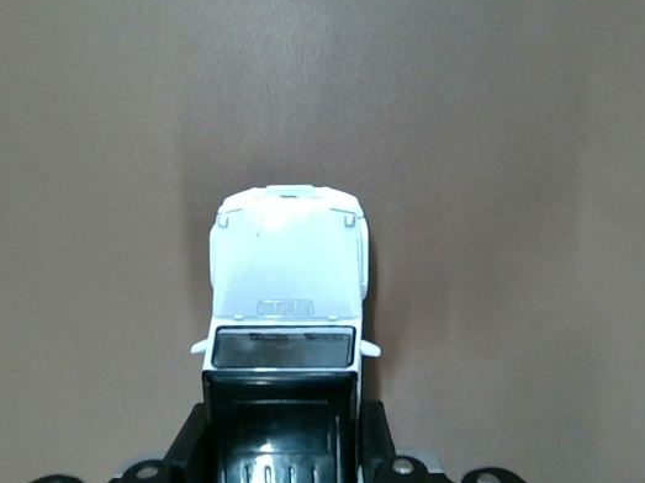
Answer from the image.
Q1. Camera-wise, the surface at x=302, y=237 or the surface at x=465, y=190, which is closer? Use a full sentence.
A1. Of the surface at x=302, y=237 and the surface at x=465, y=190, nearest the camera position is the surface at x=302, y=237.

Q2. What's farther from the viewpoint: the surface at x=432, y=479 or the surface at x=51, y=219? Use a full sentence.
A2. Looking at the surface at x=432, y=479 and the surface at x=51, y=219, the one further back is the surface at x=51, y=219.

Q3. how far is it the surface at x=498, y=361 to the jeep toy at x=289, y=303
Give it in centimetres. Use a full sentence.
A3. The segment joining the surface at x=498, y=361 and the jeep toy at x=289, y=303 has a length of 8.4 cm.

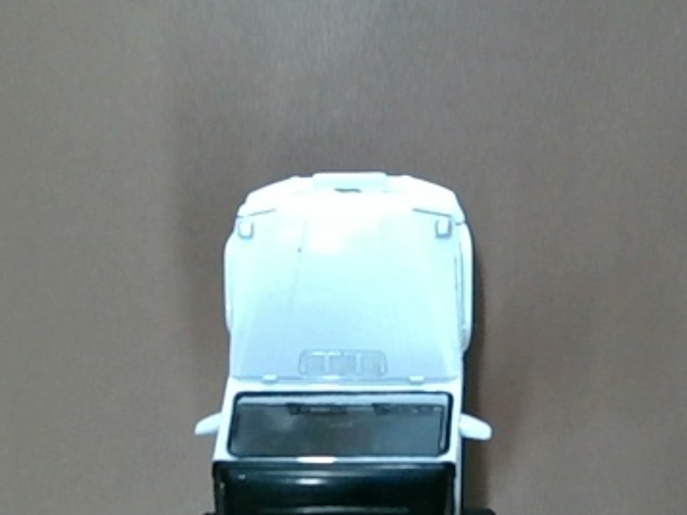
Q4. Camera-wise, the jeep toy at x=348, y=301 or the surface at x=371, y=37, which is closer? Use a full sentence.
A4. Of the jeep toy at x=348, y=301 and the surface at x=371, y=37, nearest the camera position is the jeep toy at x=348, y=301.

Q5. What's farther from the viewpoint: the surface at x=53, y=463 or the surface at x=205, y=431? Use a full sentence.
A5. Looking at the surface at x=53, y=463 and the surface at x=205, y=431, the one further back is the surface at x=53, y=463.

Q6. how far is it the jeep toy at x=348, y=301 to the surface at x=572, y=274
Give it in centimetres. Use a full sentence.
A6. The segment joining the jeep toy at x=348, y=301 and the surface at x=572, y=274 has a length of 5.7 cm.

